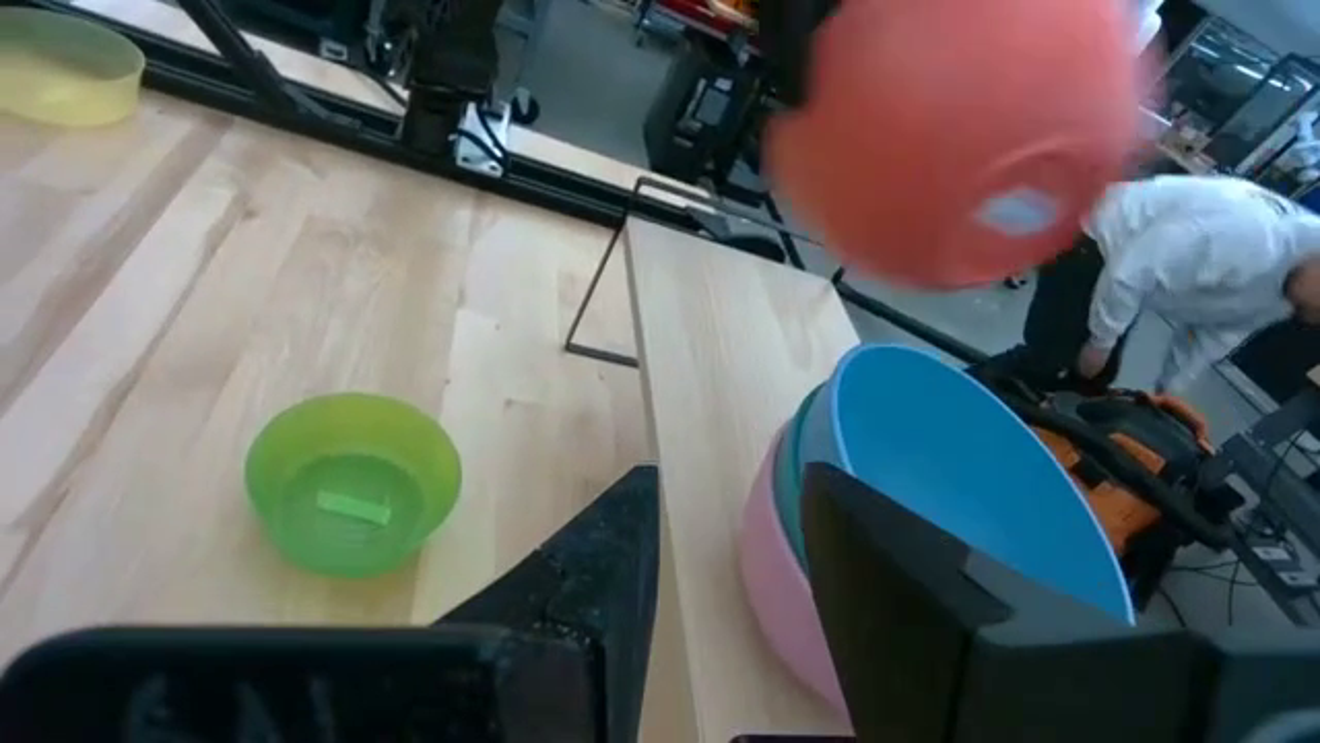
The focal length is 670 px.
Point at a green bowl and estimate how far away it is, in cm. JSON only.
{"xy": [351, 473], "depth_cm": 43.4}
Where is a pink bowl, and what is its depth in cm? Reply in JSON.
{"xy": [776, 585], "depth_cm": 27.1}
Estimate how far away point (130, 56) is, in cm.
60.0
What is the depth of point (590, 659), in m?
0.056
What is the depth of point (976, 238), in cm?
24.5
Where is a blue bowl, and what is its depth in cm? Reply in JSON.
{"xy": [904, 424], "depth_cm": 31.8}
